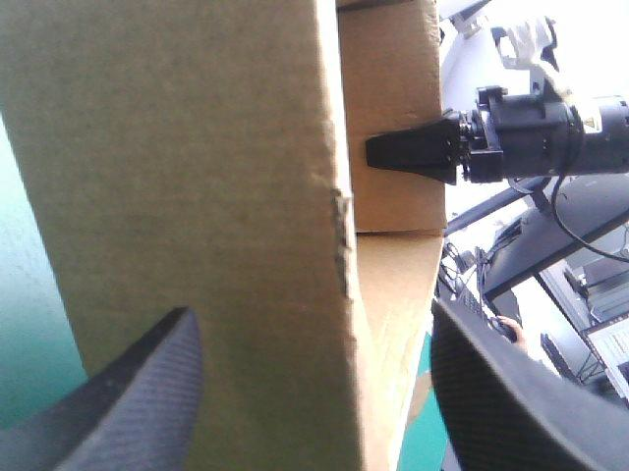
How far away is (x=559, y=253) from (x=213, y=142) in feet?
3.805

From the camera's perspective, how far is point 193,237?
0.116 m

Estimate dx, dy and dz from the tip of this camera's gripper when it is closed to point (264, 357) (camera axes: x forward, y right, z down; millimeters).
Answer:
(1, -13, 5)

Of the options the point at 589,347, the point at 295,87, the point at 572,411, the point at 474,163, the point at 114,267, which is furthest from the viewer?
the point at 589,347

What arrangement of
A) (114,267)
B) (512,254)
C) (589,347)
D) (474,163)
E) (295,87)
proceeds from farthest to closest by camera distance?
(589,347) → (512,254) → (474,163) → (114,267) → (295,87)

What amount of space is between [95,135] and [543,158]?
1.071 ft

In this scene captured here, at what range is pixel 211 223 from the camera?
4.46 inches

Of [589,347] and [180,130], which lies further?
[589,347]

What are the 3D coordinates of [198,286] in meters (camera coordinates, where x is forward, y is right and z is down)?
(0.121, -0.028, 0.019)

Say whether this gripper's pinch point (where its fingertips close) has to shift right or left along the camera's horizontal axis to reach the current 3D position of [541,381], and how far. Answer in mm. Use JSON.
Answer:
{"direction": "right", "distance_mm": 36}

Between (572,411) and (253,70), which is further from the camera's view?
(253,70)

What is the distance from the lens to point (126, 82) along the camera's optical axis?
4.25 inches

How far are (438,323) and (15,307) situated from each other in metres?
0.335

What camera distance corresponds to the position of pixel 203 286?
120mm

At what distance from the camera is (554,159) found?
1.166 feet

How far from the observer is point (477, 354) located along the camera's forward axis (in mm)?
91

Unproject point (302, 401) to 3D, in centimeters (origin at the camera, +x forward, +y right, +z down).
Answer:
(12.3, -0.2, 4.8)

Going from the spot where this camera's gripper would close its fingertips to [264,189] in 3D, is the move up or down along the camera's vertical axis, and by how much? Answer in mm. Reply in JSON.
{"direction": "up", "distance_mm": 36}

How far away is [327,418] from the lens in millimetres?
122

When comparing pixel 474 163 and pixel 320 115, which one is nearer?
pixel 320 115

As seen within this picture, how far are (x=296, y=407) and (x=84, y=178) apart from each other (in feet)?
0.257

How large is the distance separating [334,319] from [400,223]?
1.003 ft

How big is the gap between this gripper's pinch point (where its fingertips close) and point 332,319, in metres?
0.012

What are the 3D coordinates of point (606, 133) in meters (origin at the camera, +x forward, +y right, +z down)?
(0.340, 0.205, -0.054)

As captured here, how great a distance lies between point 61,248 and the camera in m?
0.131

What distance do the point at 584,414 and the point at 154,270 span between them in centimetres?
9.6

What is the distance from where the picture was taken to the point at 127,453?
0.249ft
